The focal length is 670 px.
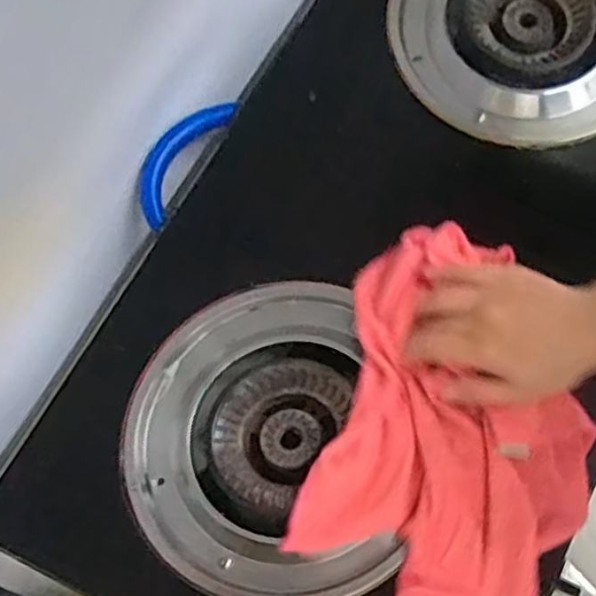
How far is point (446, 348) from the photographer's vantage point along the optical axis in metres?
0.43

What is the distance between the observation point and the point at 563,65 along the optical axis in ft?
1.77

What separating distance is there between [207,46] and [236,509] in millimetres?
636

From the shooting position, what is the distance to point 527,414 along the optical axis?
1.398ft

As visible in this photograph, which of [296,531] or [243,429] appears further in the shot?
[243,429]

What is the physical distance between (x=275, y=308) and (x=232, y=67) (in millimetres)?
498

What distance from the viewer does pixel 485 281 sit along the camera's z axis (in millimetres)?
447

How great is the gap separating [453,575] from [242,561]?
147 mm

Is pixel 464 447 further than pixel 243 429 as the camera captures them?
No

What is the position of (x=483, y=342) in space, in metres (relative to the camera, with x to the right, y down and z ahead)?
(0.120, 0.030, 0.420)

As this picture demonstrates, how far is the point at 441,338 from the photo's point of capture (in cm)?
43.8

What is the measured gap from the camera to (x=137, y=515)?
1.577ft

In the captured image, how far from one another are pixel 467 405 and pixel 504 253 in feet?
0.39

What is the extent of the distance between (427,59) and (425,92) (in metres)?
0.03

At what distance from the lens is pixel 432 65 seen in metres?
0.57

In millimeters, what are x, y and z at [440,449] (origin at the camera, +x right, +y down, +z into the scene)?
(97, 105, 440)

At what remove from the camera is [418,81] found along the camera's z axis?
576mm

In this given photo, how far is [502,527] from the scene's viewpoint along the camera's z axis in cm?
41.5

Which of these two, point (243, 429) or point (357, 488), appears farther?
point (243, 429)

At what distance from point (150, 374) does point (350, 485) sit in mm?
171

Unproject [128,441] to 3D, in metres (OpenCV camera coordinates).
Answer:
(-0.115, 0.107, 0.505)
